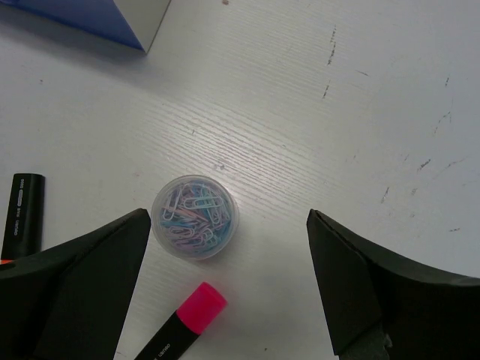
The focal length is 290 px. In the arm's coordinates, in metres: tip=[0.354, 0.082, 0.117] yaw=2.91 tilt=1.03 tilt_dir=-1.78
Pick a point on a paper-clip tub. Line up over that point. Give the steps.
Paper-clip tub: pixel (195, 217)
Where the gripper would land: (233, 220)
Error right in the image ≈ -0.027 m
Error up in the image ≈ 0.001 m
Image right, in the arm's axes = (cos(yaw), sin(yaw)) = (cos(2.91), sin(2.91)) = (-0.973, 0.230)
Image up, in the arm's axes = (-sin(yaw), cos(yaw)) = (-0.230, -0.973)
Move = error right × image right + error up × image up = -0.027 × (-0.973, 0.230) + 0.001 × (-0.230, -0.973) = (0.026, -0.007) m
Target = tip + move = (0.354, 0.082) + (0.026, -0.007) = (0.380, 0.075) m
Distance to move = √(0.026² + (-0.007)²) = 0.027 m
Lined up already (within 0.02 m)? 0.027 ≥ 0.02, so no
